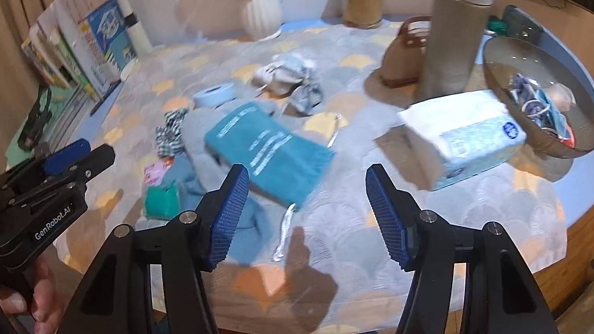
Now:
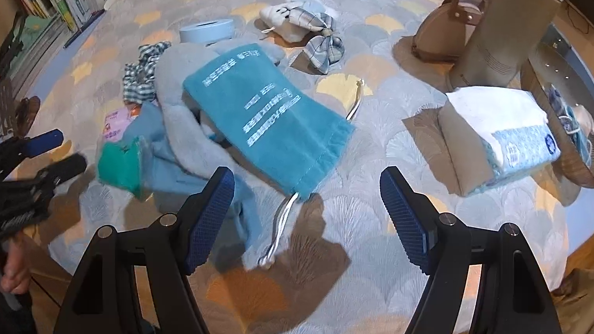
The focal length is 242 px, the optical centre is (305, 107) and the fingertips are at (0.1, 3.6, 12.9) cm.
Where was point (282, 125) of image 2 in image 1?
[277, 158]
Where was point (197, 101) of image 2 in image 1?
[215, 149]
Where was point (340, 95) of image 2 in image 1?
[322, 129]
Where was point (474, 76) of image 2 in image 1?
[431, 91]
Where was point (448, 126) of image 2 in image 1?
[410, 137]
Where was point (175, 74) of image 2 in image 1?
[196, 132]
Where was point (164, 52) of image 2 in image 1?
[185, 117]
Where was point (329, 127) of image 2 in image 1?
[313, 154]
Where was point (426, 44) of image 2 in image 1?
[389, 73]
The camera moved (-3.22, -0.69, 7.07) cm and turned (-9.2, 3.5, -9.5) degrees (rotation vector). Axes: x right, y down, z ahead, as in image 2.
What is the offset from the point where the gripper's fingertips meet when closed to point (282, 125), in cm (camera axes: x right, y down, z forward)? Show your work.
In image 1: (277, 158)
Lens distortion: small
Without the rotation = (277, 158) rotated by (9.2, -3.5, 9.5) degrees = (258, 112)
Parallax in x = 258 - 282 = -24 px
Pixels from centre = 258 - 305 = -47 px
Depth = (focal length · move right - pixels from centre · move ahead) / parallax = (242 · (-3.22) - (-47) · 7.07) / (-24) = (-779.24 - (-332.29)) / (-24) = -446.95 / (-24) = 18.6 cm
Right of the camera = (x - centre x) · depth / focal length = (282 - 305) · 18.6 / 242 = -1.8 cm
Down from the camera = (y - centre y) · depth / focal length = (125 - 107) · 18.6 / 242 = 1.4 cm
From the fingertips = (right, down, depth) - fingertips = (-1.8, 1.4, 18.6) - (0.1, 3.6, 12.9) = (-1.9, -2.2, 5.7) cm
Would the fingertips close on that exact spot? no
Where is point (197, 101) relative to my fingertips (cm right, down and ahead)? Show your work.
In image 1: (215, 149)
Lens distortion: small
Without the rotation = (215, 149) rotated by (9.2, -3.5, 9.5) degrees = (196, 94)
Parallax in y = 94 - 101 = -7 px, too small to triangulate
Depth by eye ≈ 16.1 cm
Right of the camera ≈ -7.7 cm
Down from the camera ≈ -0.4 cm
From the fingertips = (right, down, depth) - fingertips = (-7.7, -0.4, 16.1) - (0.1, 3.6, 12.9) = (-7.8, -4.0, 3.2) cm
Would the fingertips close on that exact spot? no
